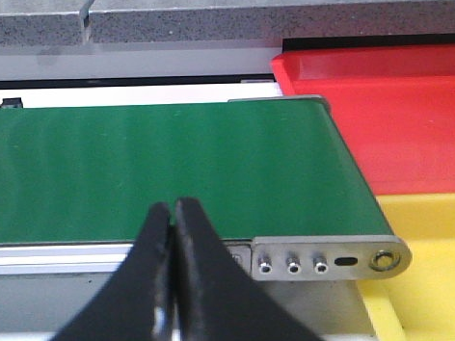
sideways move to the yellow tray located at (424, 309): Right: 14.8 centimeters.
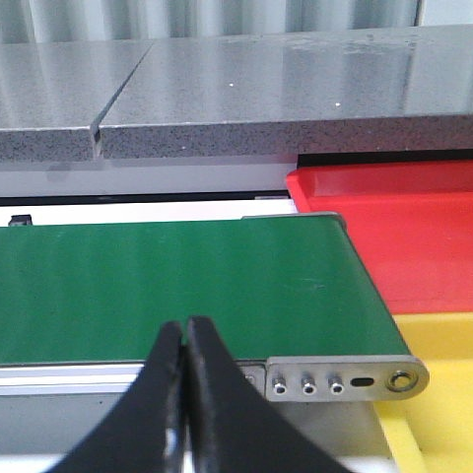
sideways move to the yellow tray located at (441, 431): Right: 14.9 centimeters.
